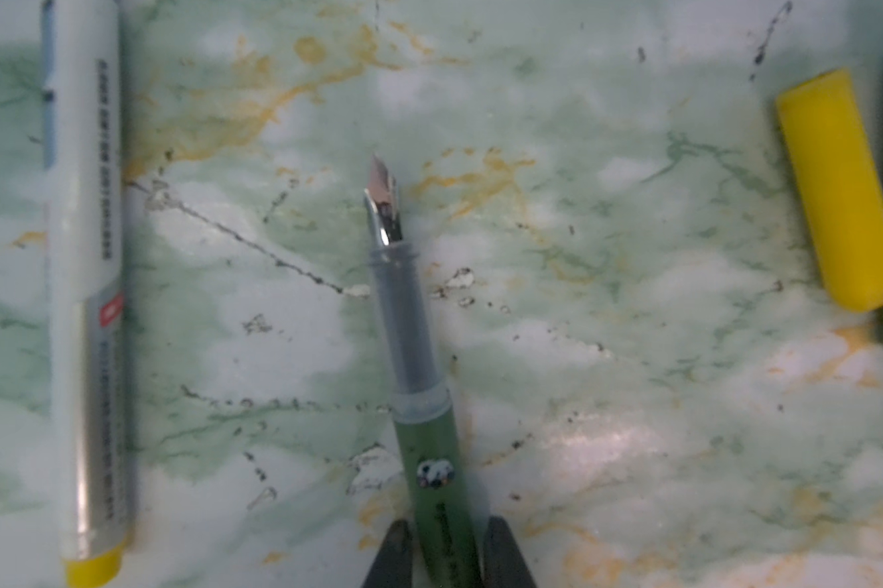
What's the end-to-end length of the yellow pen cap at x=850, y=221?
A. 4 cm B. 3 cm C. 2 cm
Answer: A
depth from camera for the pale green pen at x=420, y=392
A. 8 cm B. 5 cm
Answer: A
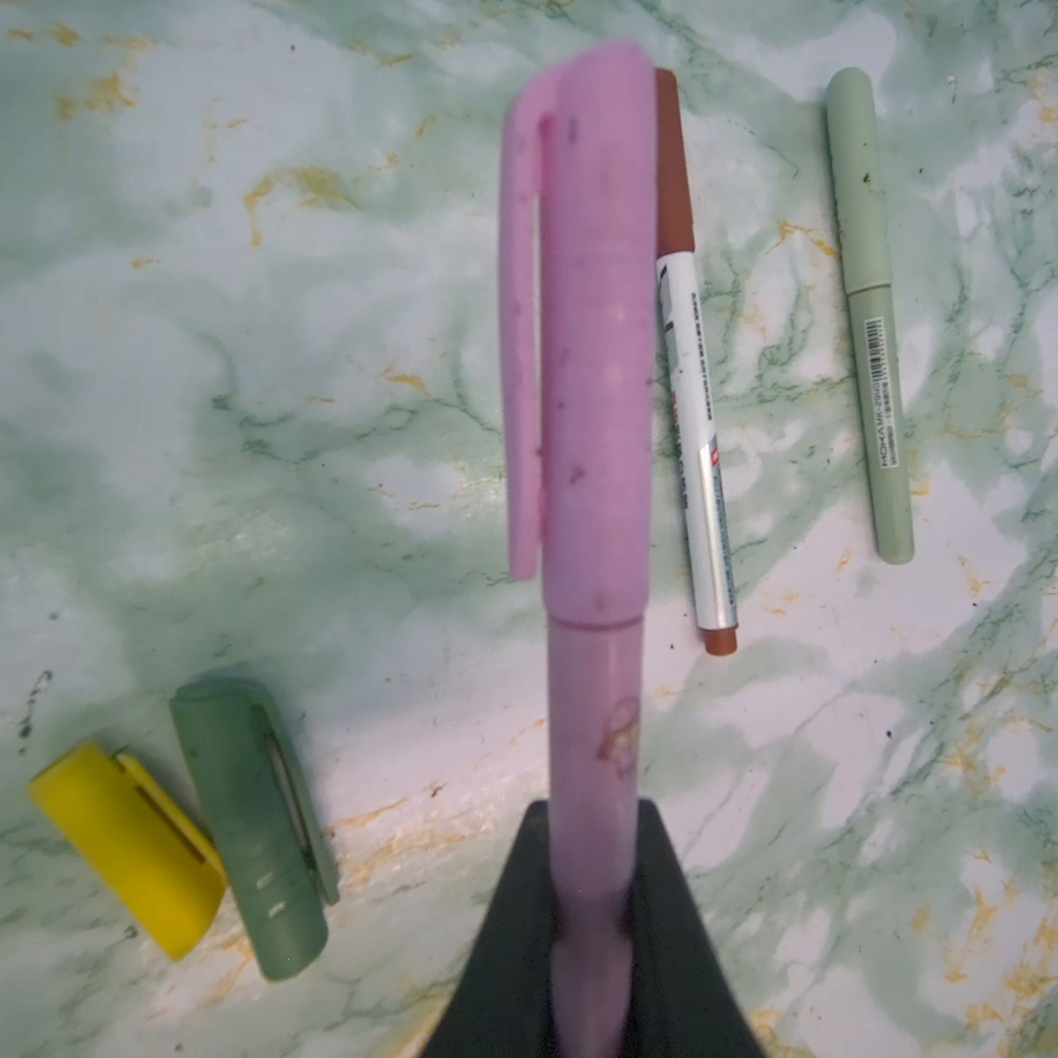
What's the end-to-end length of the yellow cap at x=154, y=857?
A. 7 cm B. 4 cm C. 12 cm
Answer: B
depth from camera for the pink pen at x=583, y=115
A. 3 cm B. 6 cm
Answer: B
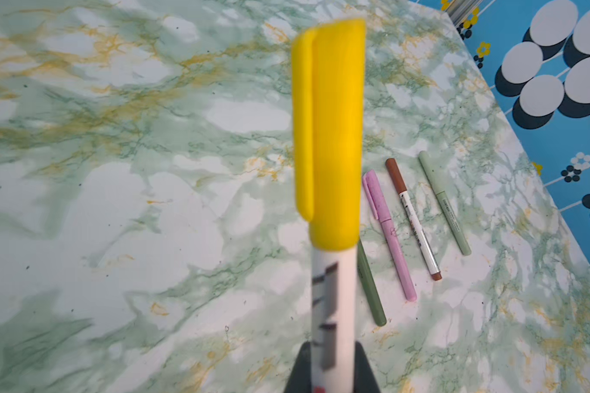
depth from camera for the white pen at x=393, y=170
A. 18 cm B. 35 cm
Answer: B
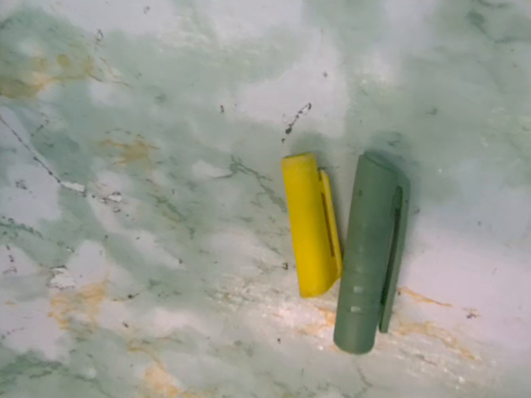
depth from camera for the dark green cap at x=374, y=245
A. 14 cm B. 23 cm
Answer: A
